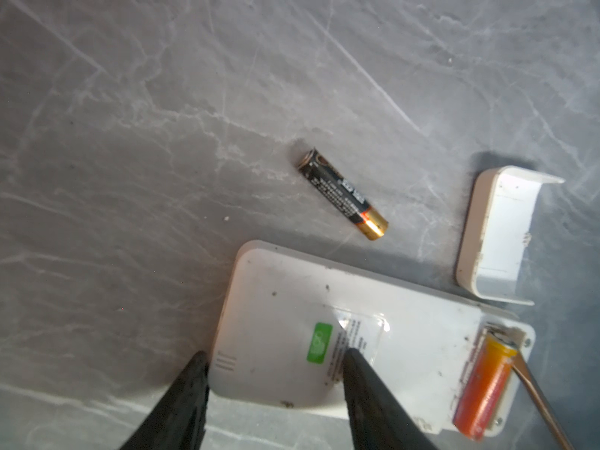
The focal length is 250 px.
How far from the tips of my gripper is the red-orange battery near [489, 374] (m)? 0.090
